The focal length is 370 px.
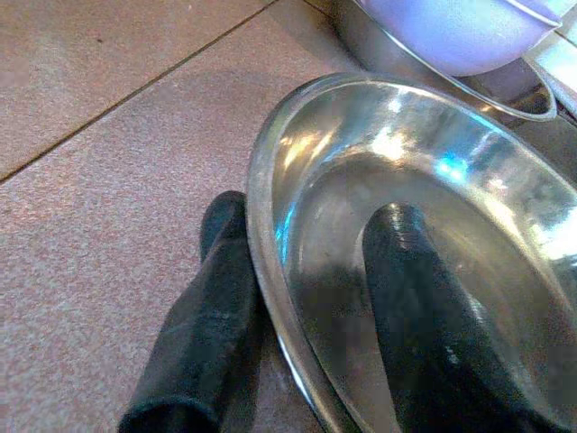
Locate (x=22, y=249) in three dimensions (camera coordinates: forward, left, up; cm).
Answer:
(8.9, 6.5, -0.8)

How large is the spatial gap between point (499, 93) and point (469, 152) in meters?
0.122

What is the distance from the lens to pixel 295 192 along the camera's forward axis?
0.421ft

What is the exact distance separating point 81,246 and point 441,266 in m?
0.087

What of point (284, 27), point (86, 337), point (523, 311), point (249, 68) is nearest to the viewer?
point (86, 337)

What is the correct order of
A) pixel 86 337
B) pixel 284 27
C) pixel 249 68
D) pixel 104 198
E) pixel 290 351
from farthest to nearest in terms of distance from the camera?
pixel 284 27, pixel 249 68, pixel 104 198, pixel 86 337, pixel 290 351

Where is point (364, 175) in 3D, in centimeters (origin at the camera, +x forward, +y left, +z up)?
(15.1, -3.1, 1.7)

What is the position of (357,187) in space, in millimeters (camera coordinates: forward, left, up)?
(145, -27, 11)

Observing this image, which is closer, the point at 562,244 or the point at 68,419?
the point at 68,419

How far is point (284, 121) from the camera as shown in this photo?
114 mm

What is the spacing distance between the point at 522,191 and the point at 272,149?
0.127 meters

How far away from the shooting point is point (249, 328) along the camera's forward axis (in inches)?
2.45

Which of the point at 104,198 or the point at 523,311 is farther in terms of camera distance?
the point at 523,311

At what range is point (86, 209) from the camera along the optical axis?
0.101 m

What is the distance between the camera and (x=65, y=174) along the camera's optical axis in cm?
10.5

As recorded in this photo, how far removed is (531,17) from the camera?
185 millimetres

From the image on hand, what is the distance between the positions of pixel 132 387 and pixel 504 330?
0.428 feet

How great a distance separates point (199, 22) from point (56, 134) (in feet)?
0.328

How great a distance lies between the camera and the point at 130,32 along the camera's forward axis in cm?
15.2

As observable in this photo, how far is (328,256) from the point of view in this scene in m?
0.119

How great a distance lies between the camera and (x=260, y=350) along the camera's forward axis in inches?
2.74

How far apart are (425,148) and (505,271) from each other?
0.208 ft

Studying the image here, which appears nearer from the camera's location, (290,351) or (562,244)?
(290,351)
